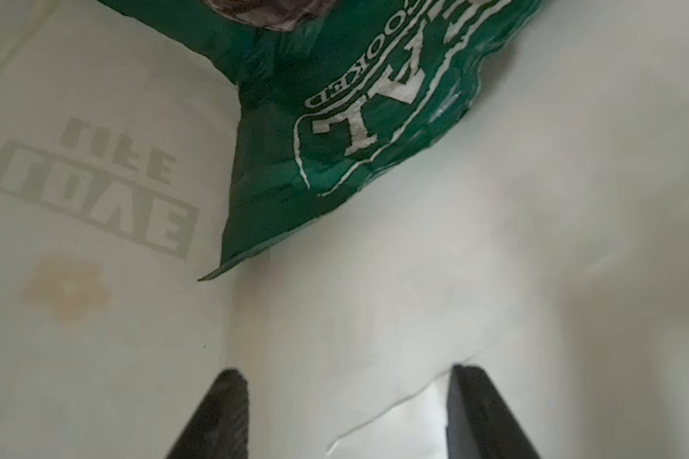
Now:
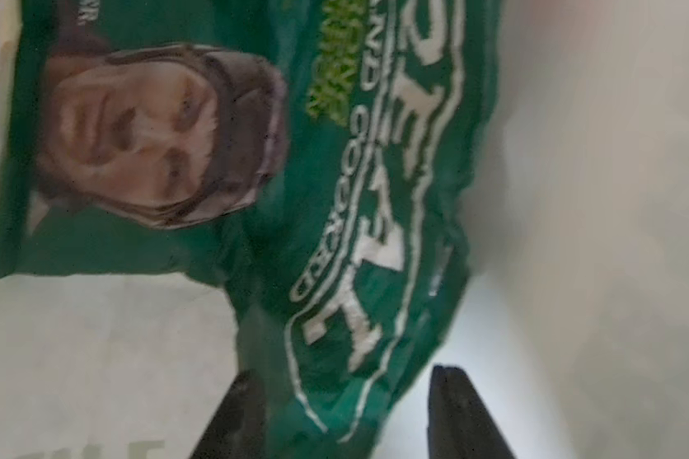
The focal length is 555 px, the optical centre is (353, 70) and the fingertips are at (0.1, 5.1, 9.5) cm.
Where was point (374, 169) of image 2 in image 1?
[414, 35]
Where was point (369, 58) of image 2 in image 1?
out of view
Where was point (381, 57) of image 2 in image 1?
out of view
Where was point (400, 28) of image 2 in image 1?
out of view
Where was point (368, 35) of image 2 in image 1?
out of view
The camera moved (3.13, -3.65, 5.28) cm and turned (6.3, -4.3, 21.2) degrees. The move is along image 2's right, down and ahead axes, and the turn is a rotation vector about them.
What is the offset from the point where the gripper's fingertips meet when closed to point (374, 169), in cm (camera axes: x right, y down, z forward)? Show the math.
Match in image 1: (414, 35)
Lens distortion: small, but non-square pixels can throw off triangulation
Depth ≈ 15.2 cm
Right of the camera ≈ 0.6 cm
Down from the camera ≈ 2.5 cm
Offset = (right, down, depth) − fingertips = (0.6, 2.5, 15.2) − (0.1, 5.1, 9.5) = (0.5, -2.6, 5.7) cm
Between the fingers? no
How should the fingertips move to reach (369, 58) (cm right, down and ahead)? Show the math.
Match in image 1: out of view, so can't triangulate
Depth ≈ 16.1 cm
Right of the camera = (x − centre x) × depth ÷ focal length = (369 − 353) × 16.1 ÷ 555 = 0.5 cm
Down from the camera = (y − centre y) × depth ÷ focal length = (58 − 70) × 16.1 ÷ 555 = -0.3 cm
Offset = (right, down, depth) − fingertips = (0.5, -0.3, 16.1) − (0.1, 5.1, 9.5) = (0.4, -5.4, 6.6) cm
Between the fingers? no
